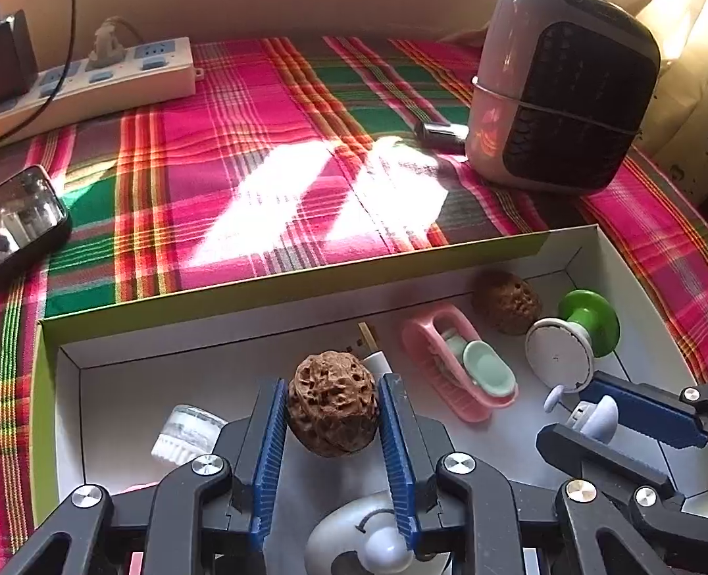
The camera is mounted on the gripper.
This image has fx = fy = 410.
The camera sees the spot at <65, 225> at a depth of 16.0 cm.
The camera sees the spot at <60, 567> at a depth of 4.6 cm.
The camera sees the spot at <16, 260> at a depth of 14.4 cm.
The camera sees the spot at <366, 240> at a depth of 19.2 cm.
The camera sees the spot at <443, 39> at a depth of 41.8 cm.
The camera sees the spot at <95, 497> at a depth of 6.1 cm.
